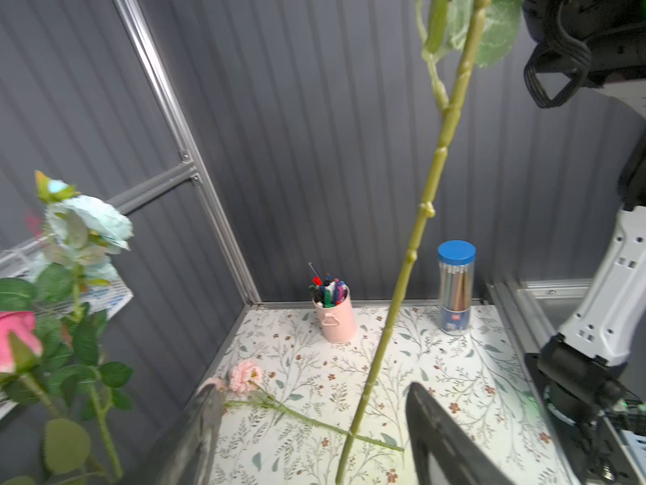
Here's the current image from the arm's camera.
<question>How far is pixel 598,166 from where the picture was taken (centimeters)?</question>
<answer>57.5</answer>
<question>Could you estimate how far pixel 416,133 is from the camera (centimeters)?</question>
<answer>60.5</answer>
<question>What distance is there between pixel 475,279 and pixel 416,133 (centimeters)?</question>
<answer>40.5</answer>
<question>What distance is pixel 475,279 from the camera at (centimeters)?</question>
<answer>75.5</answer>
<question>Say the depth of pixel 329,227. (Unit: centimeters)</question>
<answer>75.9</answer>
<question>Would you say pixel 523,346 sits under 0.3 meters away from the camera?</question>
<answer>no</answer>
